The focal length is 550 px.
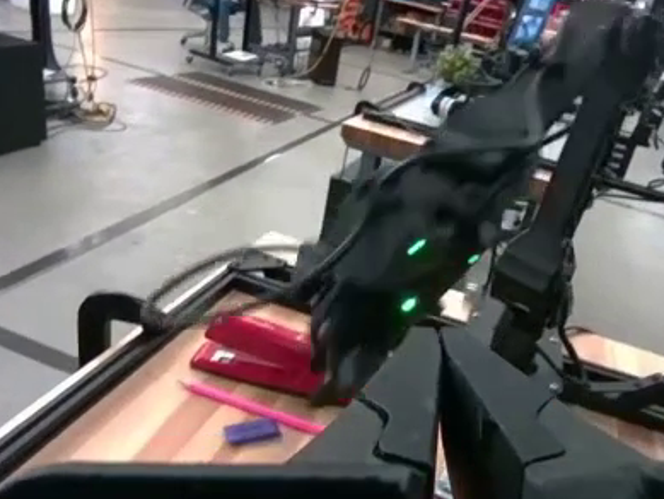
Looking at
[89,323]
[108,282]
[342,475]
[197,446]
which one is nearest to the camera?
[342,475]

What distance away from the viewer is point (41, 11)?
3.758 metres

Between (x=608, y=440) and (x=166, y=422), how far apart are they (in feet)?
1.683

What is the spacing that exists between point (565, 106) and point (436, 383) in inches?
16.54

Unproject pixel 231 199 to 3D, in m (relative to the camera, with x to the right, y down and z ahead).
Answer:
(-0.549, -0.280, 3.168)

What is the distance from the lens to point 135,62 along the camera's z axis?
18.028ft

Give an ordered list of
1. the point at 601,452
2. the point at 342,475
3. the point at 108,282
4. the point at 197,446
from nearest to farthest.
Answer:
the point at 342,475, the point at 601,452, the point at 197,446, the point at 108,282

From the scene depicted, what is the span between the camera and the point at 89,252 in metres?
2.454

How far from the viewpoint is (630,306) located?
263.9 centimetres

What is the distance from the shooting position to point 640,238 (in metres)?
3.524

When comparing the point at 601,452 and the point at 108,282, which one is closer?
the point at 601,452

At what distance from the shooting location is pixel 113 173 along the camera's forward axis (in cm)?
323.3

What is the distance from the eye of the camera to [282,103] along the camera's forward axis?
17.059ft

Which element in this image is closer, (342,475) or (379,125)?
(342,475)

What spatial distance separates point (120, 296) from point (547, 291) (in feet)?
1.471

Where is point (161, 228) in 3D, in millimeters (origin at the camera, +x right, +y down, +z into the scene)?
(-802, -101, 2741)

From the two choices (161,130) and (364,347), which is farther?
(161,130)

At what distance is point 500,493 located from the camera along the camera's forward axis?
0.063 meters

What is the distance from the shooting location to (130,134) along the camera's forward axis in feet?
12.624

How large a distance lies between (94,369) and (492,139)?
41.9 cm

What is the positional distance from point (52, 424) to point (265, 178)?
10.133ft

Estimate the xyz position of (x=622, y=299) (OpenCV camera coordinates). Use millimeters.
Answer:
(1504, 260, 2705)

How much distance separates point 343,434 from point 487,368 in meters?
0.029
